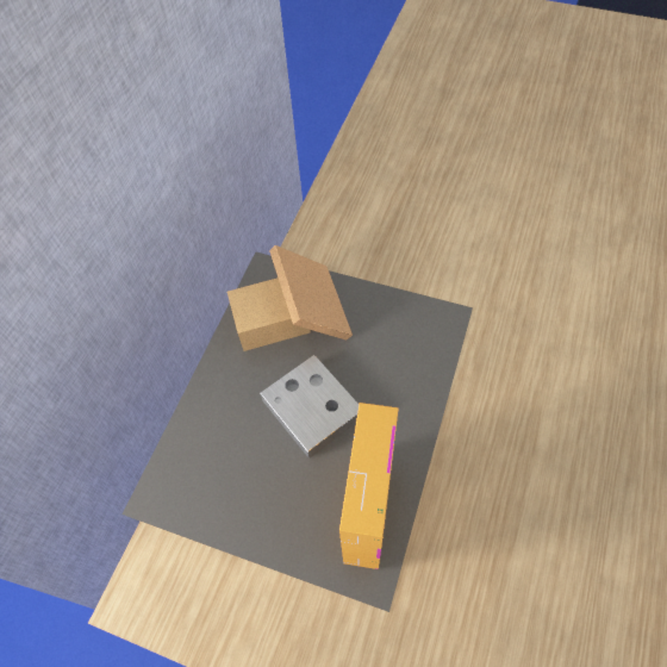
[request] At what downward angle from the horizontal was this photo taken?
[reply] 59 degrees
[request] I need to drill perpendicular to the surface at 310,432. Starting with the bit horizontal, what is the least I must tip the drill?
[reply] 90 degrees
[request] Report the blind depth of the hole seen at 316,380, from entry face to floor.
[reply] 10 millimetres
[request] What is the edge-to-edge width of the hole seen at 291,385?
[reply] 19 millimetres
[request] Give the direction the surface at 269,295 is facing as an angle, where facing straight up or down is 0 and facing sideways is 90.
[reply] 0 degrees
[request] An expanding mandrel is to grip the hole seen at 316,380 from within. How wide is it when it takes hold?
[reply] 19 millimetres
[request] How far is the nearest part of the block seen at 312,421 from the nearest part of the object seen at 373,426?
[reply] 40 millimetres
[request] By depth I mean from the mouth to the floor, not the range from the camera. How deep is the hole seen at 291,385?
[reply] 16 millimetres
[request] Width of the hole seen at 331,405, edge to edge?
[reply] 18 millimetres
